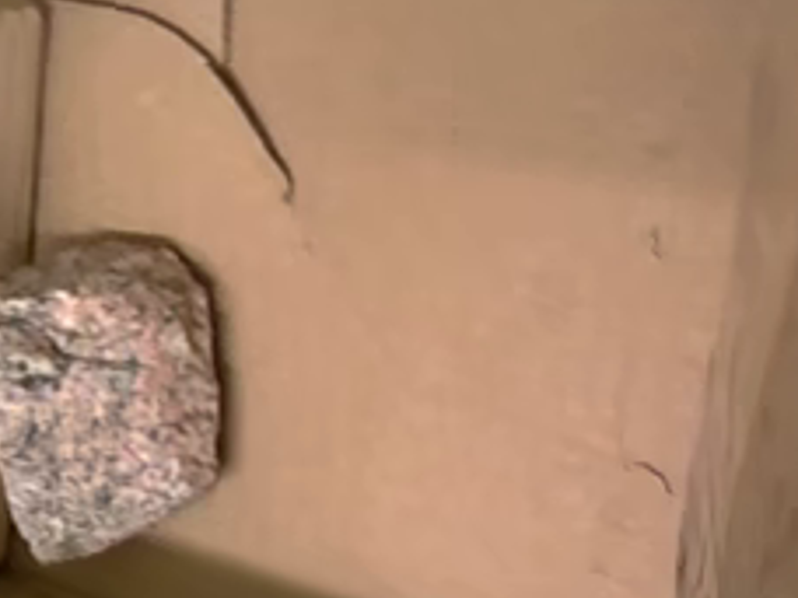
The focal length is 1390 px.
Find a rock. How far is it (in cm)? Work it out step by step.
Position in the image: (99, 382)
Opposite edges: (79, 244), (128, 537)
Span in the image = sqrt((128 - 79)**2 + (537 - 244)**2) = 297 px
Actual span ~ 5.4 cm
Depth = focal length * actual span / span in the image = 1390 * 5.4 / 297 = 25.3 cm
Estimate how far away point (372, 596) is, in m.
0.26
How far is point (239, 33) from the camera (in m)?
0.23
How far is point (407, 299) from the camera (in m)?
0.23
